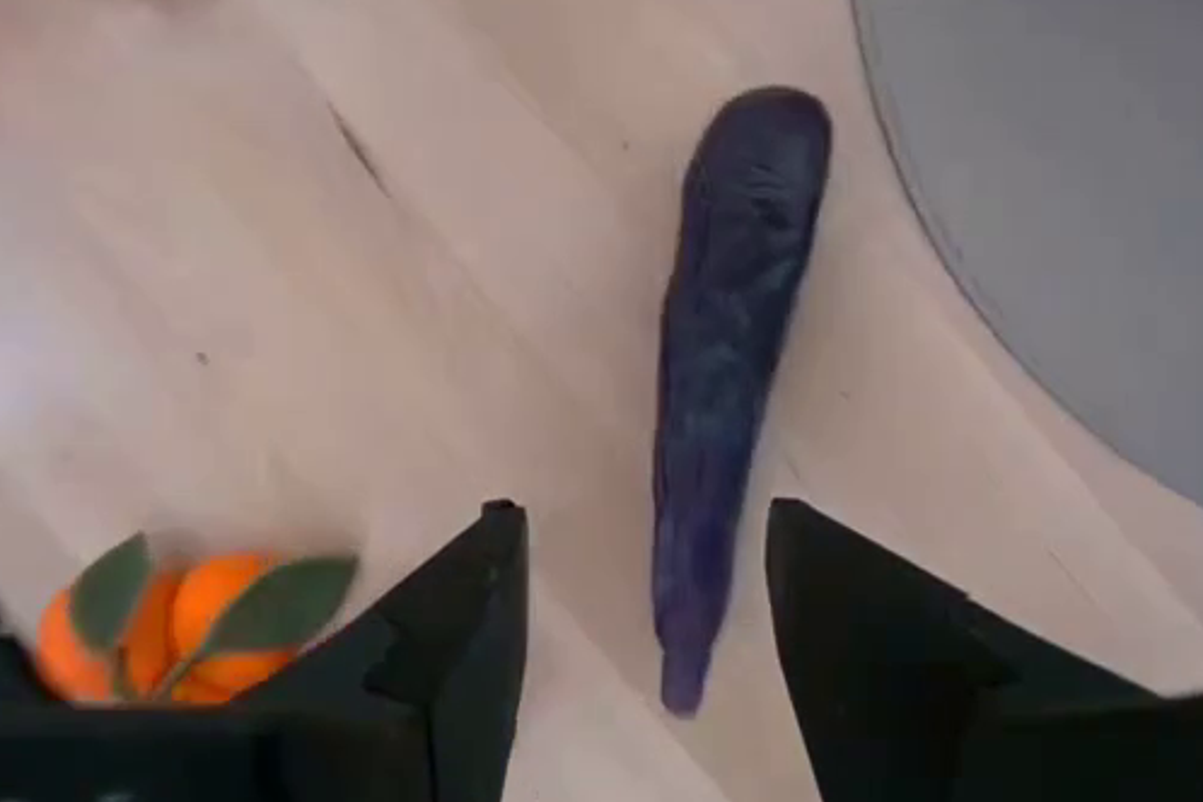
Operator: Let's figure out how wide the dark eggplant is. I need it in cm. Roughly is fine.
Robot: 3
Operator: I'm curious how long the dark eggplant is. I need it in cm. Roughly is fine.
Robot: 15
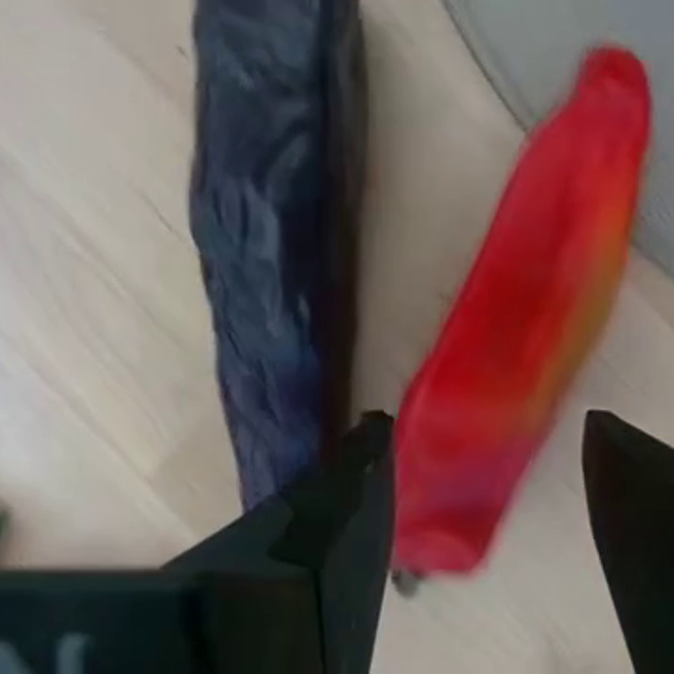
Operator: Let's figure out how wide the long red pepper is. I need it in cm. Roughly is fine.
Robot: 3
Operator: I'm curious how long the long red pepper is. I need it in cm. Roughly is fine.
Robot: 12
